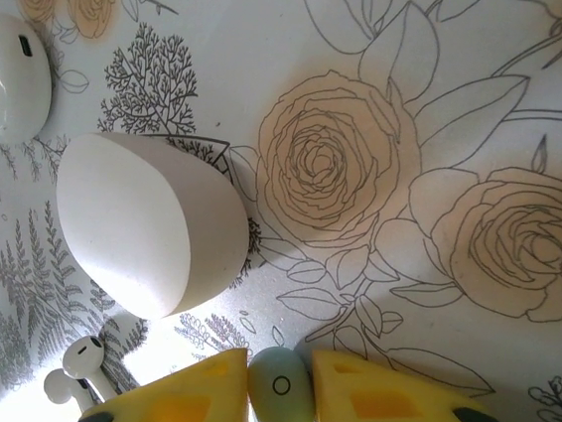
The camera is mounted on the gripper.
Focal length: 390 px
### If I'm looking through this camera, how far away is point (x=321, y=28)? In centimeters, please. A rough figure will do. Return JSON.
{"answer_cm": 8}

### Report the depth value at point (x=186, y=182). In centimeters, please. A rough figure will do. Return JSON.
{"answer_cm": 9}

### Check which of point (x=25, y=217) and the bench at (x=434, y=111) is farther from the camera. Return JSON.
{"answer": "point (x=25, y=217)"}

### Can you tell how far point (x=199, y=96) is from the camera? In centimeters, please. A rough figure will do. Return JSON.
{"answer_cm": 11}

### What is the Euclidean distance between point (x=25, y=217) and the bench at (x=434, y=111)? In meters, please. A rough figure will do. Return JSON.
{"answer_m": 0.19}

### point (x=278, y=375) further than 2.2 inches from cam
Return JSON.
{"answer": true}

